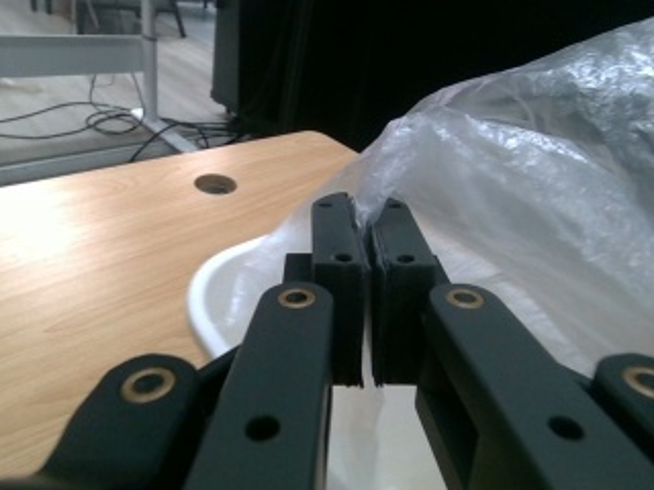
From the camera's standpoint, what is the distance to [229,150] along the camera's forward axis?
604mm

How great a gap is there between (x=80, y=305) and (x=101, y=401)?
1.060 feet

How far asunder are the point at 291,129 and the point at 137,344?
4.689 ft

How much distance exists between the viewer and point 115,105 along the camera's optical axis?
2.065 meters

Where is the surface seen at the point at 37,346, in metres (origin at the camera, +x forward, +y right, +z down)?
(0.300, -0.197, 0.069)

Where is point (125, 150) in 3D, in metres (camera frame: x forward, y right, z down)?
(1.768, -0.807, -0.382)

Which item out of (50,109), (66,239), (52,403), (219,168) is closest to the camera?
(52,403)

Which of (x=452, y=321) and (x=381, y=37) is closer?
(x=452, y=321)

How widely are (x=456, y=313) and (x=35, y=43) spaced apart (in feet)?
6.314

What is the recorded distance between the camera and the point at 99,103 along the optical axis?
81.23 inches

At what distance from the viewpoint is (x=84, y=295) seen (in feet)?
1.131

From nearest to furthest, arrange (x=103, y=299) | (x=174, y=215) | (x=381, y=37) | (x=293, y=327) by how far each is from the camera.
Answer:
1. (x=293, y=327)
2. (x=103, y=299)
3. (x=174, y=215)
4. (x=381, y=37)

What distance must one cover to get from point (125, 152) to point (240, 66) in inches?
22.47

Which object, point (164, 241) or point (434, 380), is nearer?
point (434, 380)

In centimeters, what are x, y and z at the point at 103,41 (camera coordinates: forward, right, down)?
(166.1, -84.7, -77.1)

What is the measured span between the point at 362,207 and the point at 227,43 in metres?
2.011

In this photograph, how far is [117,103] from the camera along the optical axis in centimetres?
208.7

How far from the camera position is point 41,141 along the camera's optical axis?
170.8cm

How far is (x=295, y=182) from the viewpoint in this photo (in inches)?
22.22

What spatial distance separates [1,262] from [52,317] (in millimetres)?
82

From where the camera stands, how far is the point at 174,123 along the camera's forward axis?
196.6 cm

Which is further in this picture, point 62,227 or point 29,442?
point 62,227

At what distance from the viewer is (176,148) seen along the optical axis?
5.988 feet
